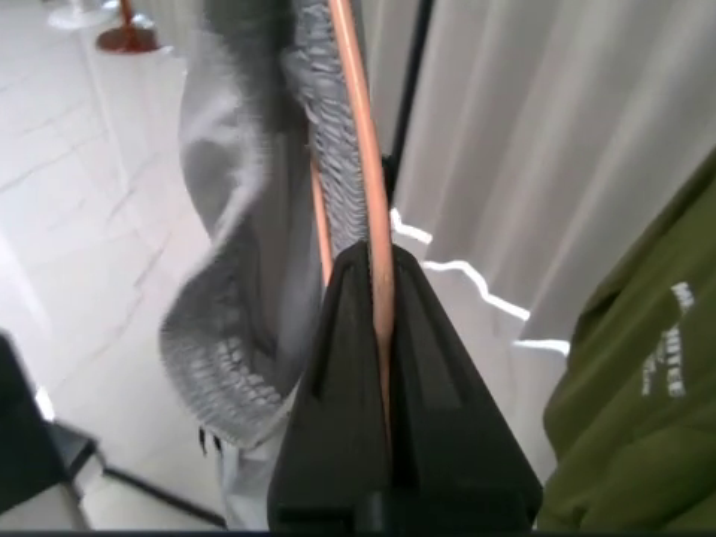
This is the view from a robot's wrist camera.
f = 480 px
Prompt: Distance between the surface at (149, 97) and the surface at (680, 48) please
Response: 2.22 meters

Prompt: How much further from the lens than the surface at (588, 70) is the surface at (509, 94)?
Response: 0.18 meters

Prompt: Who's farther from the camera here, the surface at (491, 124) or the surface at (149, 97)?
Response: the surface at (149, 97)

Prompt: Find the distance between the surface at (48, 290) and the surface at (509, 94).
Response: 1.45 meters

